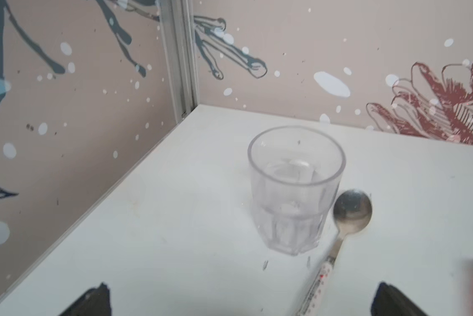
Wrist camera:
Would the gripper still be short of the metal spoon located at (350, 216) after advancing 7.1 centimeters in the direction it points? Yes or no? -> Yes
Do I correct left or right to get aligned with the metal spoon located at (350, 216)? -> Right
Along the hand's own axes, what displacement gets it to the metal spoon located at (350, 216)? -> 10.9 centimeters to the right; 10.6 centimeters down; 15.7 centimeters forward
